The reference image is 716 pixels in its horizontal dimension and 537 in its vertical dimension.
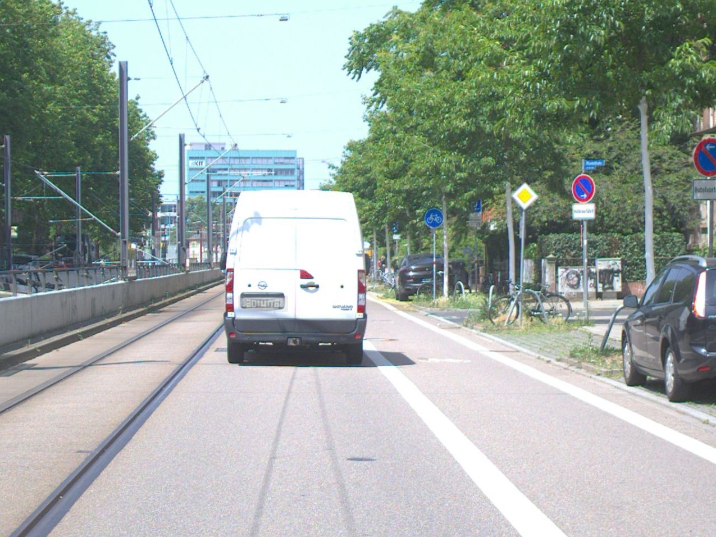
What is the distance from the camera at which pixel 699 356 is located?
19684 mm

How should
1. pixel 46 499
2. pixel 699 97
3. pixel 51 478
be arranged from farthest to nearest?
pixel 699 97, pixel 51 478, pixel 46 499

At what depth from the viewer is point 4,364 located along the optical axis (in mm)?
25124

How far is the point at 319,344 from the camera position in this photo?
2654cm

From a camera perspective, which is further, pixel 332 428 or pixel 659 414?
pixel 659 414

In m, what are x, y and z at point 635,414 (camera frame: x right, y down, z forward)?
(2.80, 1.46, 19.48)

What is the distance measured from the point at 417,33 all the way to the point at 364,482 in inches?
2165

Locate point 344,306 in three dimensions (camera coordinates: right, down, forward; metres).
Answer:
(-0.19, 0.52, 26.60)

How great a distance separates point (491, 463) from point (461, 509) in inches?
109

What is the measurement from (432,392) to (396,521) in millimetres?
11052

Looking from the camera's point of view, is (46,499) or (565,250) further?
(565,250)

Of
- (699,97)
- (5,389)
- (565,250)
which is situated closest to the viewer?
(5,389)

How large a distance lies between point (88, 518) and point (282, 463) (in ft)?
11.4

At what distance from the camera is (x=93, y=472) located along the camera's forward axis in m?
13.8

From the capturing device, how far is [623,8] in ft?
84.1

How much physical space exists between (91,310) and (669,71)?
17309 millimetres

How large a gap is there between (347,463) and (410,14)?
180ft

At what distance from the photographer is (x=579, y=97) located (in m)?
26.3

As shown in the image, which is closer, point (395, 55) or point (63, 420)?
point (63, 420)

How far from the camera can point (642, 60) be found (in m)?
27.5

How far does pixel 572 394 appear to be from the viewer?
879 inches

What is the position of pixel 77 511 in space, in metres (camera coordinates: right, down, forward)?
(-1.73, 1.49, 11.83)

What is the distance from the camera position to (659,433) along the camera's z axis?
1729 centimetres
